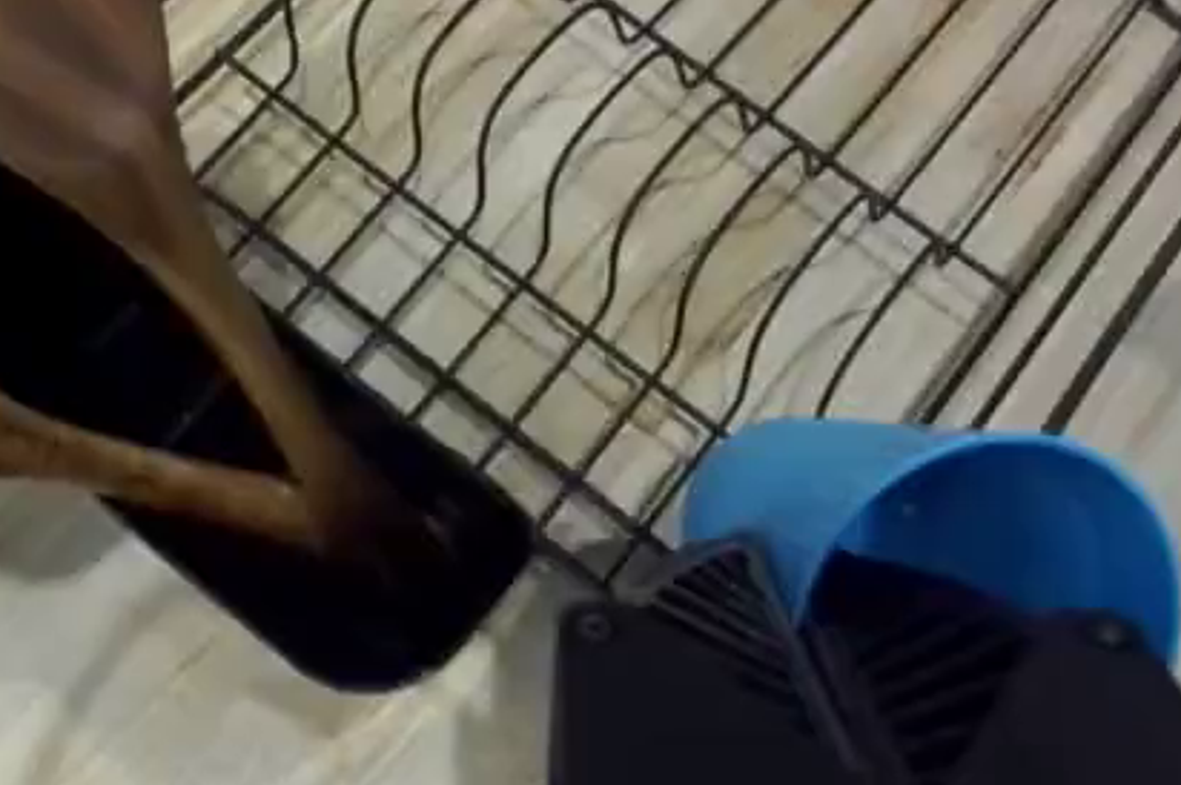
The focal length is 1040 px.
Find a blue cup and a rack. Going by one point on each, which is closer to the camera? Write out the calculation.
Blue cup: pixel (1004, 511), depth ≈ 18.5 cm
Rack: pixel (646, 204), depth ≈ 37.7 cm
Compare the depths: 18.5 < 37.7
Closer: blue cup
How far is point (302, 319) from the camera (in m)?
0.351
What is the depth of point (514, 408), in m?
0.352
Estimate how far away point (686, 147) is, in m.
0.385
